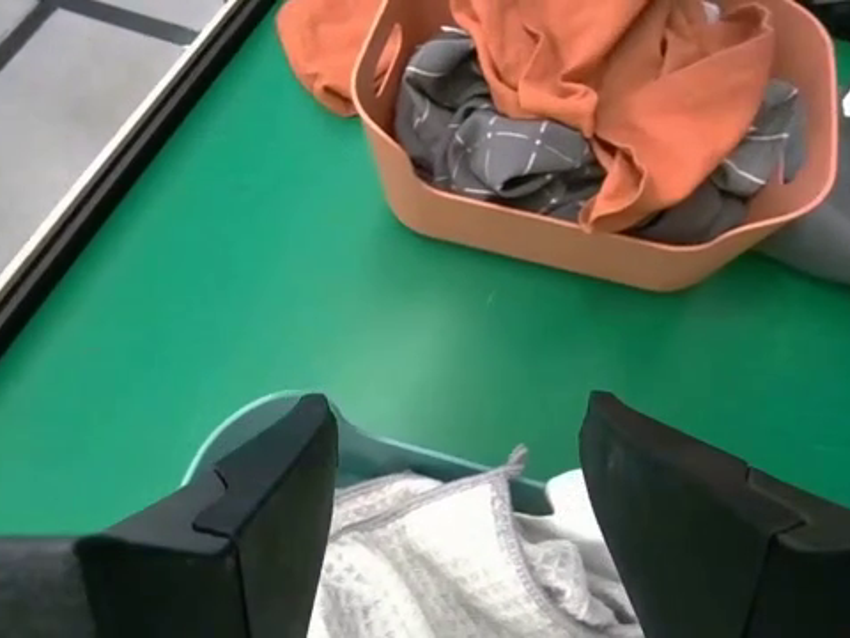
Query: Determine how far the end effector tips are from the white towel at (452, 567).
Result: 6.0 inches
